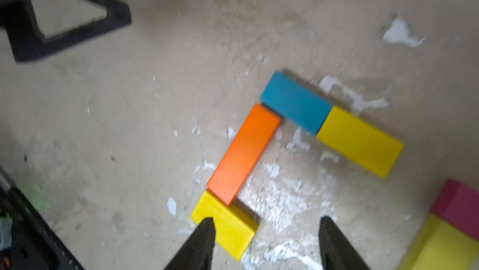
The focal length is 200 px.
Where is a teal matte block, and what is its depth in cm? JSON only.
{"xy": [296, 103], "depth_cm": 17.5}
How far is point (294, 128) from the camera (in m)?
0.188
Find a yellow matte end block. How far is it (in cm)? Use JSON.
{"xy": [359, 140], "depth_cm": 16.0}
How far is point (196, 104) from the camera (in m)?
0.215
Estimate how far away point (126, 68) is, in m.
0.242
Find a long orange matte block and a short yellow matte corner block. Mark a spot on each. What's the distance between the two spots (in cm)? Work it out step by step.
Long orange matte block: pixel (244, 154), depth ≈ 18.3 cm
Short yellow matte corner block: pixel (225, 223), depth ≈ 18.0 cm
Offset across the image ≈ 6.1 cm
Depth offset = 18.3 - 18.0 = 0.3 cm
Distance = sqrt(offset across the image^2 + depth offset^2) = sqrt(6.1^2 + 0.3^2) = 6.1 cm
